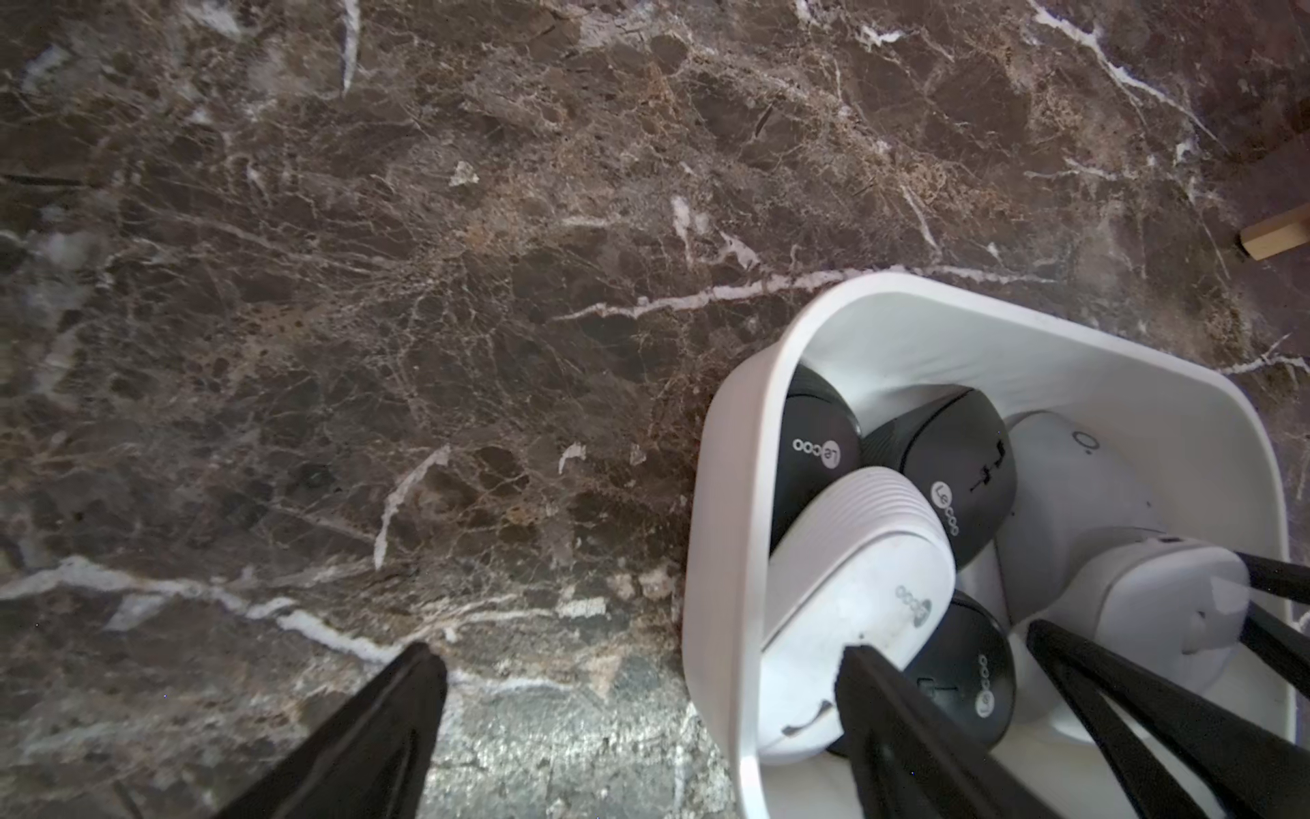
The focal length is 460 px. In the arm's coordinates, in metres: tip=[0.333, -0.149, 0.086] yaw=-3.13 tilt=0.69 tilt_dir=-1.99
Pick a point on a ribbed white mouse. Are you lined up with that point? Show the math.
Ribbed white mouse: at (858, 589)
Spot straight below the gripper: (577, 591)
Offset right in the image ~ 0.068 m
Offset up in the image ~ 0.006 m
Image right, in the arm's axes = (cos(yaw), sin(yaw)) = (cos(-3.13), sin(-3.13)) = (-1.000, -0.012)
Image up, in the arm's axes = (-sin(yaw), cos(yaw)) = (0.012, -1.000)
Move = offset right * image right + offset up * image up = 0.068 * (-1.000, -0.012) + 0.006 * (0.012, -1.000) = (-0.068, -0.007) m
Target = tip + move = (0.333, -0.149) + (-0.068, -0.007) = (0.265, -0.156) m
Distance to move = sqrt((-0.068)**2 + (-0.007)**2) = 0.068 m
Lined up (within 0.02 m)? 0.068 >= 0.02, so no
